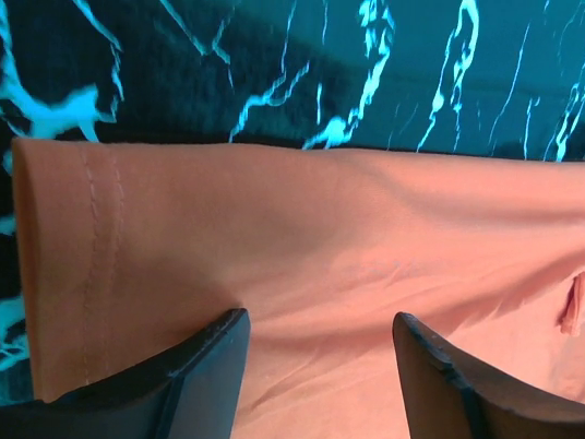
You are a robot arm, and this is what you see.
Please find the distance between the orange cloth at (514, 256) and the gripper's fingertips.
about 179 mm
